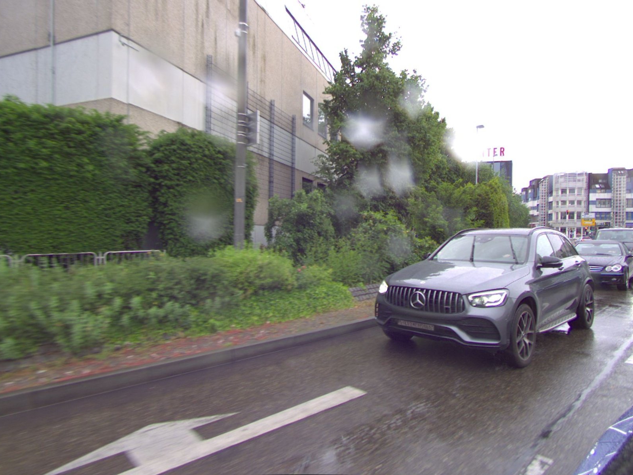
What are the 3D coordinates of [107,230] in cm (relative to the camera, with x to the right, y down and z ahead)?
(-468, -16, 866)

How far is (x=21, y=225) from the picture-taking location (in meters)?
7.56

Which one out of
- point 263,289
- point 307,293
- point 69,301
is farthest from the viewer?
point 307,293

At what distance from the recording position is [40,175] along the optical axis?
303 inches

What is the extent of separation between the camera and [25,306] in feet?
13.9

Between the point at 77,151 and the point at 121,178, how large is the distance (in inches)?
40.6

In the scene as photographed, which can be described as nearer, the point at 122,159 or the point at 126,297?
the point at 126,297

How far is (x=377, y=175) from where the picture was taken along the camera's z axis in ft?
61.2

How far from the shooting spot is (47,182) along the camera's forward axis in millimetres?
7794

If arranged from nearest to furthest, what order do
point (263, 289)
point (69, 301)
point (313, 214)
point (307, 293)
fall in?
point (69, 301) < point (263, 289) < point (307, 293) < point (313, 214)

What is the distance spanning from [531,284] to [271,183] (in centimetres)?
1436

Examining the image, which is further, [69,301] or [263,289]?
[263,289]

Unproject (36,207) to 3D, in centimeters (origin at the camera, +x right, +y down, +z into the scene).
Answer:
(-558, -57, 770)

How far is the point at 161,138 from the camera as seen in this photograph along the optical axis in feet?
31.7

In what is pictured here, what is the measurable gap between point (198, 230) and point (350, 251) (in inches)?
162

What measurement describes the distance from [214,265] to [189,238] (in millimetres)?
4453

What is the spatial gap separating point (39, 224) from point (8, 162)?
1.23m

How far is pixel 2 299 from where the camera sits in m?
4.20

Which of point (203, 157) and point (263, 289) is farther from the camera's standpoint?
point (203, 157)

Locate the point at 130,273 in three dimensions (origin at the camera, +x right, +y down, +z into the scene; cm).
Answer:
(-249, 46, 520)

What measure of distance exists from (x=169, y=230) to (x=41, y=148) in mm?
3140

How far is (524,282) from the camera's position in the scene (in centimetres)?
469

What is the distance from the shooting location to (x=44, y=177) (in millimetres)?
7746
